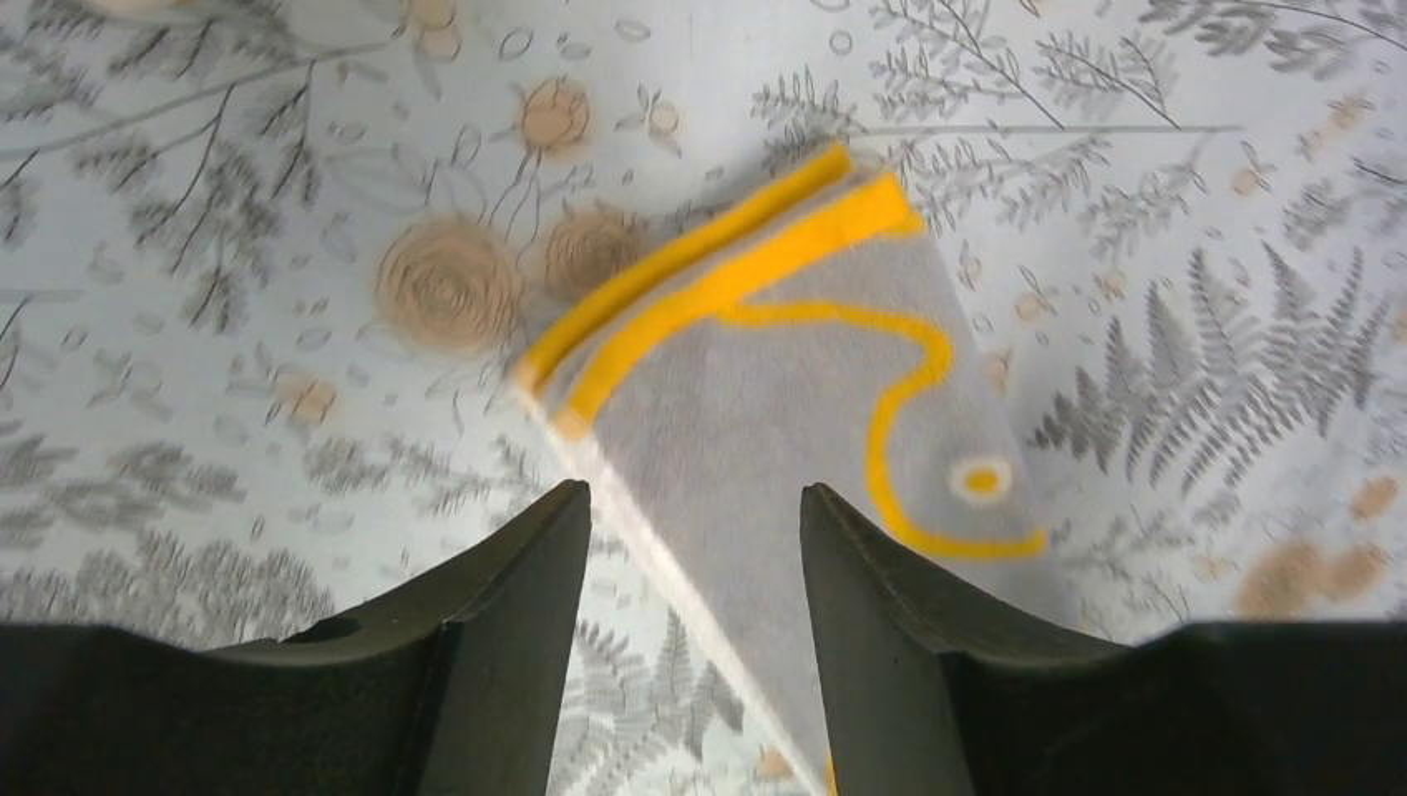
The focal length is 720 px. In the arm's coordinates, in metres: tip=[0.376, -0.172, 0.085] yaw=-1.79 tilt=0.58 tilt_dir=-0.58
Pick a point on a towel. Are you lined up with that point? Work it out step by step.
Towel: at (759, 368)
Going straight down, the gripper lands at: (645, 398)
Gap right in the picture ≈ 0.036 m
Gap up in the picture ≈ 0.006 m
Picture right, in the arm's axes = (cos(yaw), sin(yaw)) = (cos(-1.79), sin(-1.79)) = (-0.217, -0.976)
Picture up, in the arm's axes = (-sin(yaw), cos(yaw)) = (0.976, -0.217)
Move = gap right · picture right + gap up · picture up = 0.036 · (-0.217, -0.976) + 0.006 · (0.976, -0.217) = (-0.002, -0.036) m
Goal = tip + move = (0.376, -0.172) + (-0.002, -0.036) = (0.374, -0.208) m
Length of the move = √((-0.002)² + (-0.036)²) = 0.036 m
Lined up (within 0.02 m)? 0.036 ≥ 0.02, so no
